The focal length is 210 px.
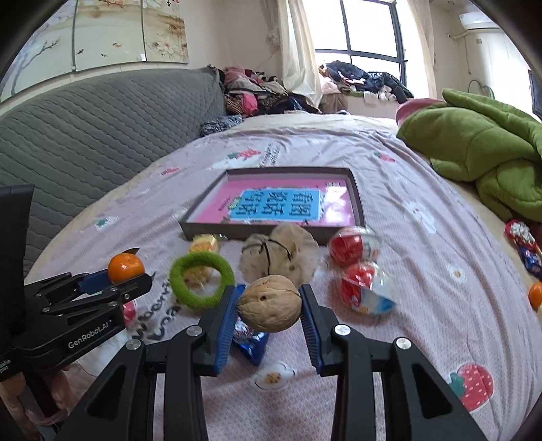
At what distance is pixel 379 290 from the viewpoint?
171 mm

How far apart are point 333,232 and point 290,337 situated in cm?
15.5

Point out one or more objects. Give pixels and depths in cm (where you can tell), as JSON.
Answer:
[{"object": "grey quilted headboard", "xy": [88, 136]}, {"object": "green blanket", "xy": [481, 149]}, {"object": "walnut", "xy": [269, 303], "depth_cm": 9.7}]

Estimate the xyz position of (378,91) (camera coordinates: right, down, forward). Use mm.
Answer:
(1425, -1911, 1940)

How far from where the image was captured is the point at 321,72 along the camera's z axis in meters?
2.062

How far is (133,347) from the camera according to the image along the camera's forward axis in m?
0.058

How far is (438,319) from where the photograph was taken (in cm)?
15.7

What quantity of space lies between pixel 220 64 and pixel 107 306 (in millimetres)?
2698

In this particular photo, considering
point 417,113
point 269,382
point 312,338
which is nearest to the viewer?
point 312,338

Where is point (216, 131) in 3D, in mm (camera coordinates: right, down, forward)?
(-344, -698, 1218)

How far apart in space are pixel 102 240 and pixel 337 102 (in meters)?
2.754

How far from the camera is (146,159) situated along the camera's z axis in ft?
2.747

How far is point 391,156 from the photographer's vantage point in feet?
1.757

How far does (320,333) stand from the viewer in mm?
73

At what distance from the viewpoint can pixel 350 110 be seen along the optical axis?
2.197 metres

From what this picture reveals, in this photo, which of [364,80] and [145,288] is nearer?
[145,288]

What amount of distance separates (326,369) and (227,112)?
1.964 m

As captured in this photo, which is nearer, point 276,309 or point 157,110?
point 276,309
